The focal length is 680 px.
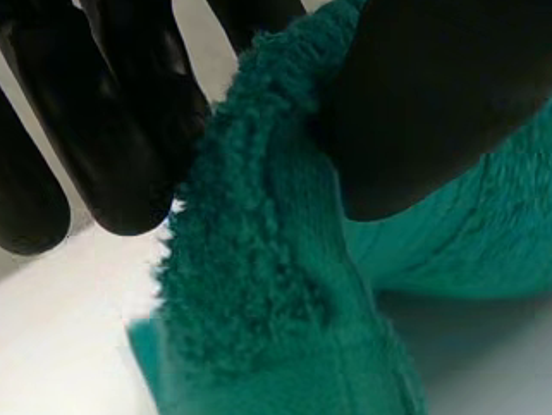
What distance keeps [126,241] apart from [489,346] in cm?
37.9

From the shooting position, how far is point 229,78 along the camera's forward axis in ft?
2.37

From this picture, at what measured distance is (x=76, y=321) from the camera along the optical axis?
1.650ft

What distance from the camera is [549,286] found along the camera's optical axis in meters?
0.31

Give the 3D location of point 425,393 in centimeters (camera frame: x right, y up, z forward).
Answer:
(6.4, -8.1, 29.7)

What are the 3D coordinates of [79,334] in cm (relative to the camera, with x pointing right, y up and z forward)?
(-14.3, -9.3, 47.9)

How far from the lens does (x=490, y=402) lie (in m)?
0.28

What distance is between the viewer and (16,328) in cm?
54.0

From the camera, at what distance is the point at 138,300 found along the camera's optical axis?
487 millimetres

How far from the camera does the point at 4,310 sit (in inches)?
23.19

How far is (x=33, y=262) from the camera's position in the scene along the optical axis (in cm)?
67.1

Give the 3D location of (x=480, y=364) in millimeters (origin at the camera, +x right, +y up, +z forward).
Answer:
(88, -68, 299)

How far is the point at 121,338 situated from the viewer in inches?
17.57
